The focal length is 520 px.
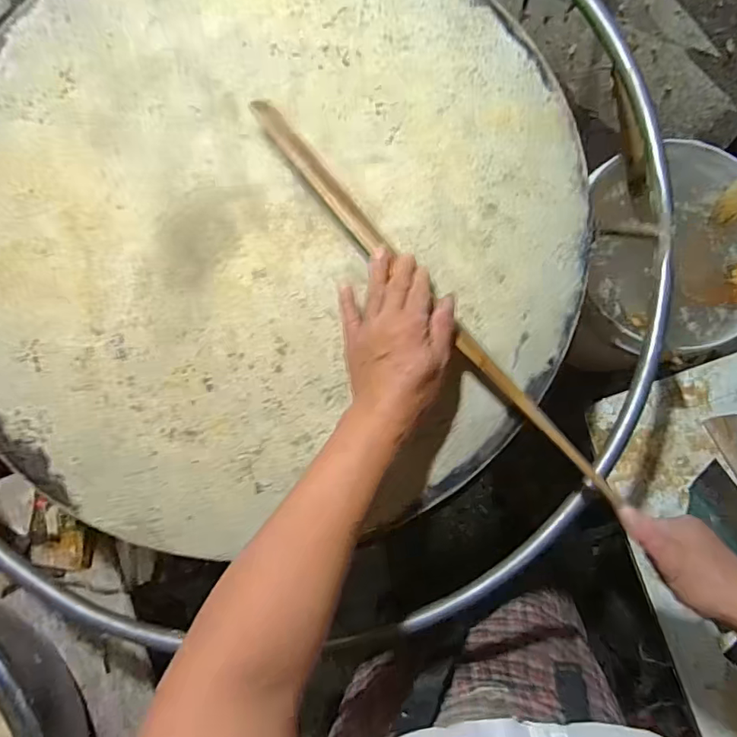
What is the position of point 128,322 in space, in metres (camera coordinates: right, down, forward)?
(-0.221, -0.040, 0.524)

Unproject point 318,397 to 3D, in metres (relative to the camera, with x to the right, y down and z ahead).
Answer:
(-0.042, 0.029, 0.493)

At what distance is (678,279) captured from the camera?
70.3 cm

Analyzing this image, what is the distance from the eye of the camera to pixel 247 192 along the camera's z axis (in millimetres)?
528

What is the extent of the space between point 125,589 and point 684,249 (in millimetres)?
898

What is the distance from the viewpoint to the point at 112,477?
0.50 m

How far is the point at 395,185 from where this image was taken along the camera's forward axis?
1.683 feet

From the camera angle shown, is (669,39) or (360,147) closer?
(360,147)

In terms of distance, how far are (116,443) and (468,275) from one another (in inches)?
14.34

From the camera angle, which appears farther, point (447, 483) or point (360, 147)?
point (360, 147)

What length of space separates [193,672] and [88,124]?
51.9cm

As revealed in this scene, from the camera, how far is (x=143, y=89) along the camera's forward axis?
0.56 m

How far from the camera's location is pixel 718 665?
0.58 meters

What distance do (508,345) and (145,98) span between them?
1.417 ft

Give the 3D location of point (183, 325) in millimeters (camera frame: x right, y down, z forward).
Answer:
(-168, -38, 515)

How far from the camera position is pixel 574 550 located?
1214 mm

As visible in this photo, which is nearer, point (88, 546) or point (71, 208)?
point (71, 208)

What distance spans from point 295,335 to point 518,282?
0.22m

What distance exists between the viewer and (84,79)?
1.866 feet

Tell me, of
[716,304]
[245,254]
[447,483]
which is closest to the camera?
[447,483]

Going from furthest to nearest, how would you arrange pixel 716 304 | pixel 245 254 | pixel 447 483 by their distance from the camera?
1. pixel 716 304
2. pixel 245 254
3. pixel 447 483

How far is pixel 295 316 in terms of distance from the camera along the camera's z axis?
504 mm

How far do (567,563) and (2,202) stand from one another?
4.144ft
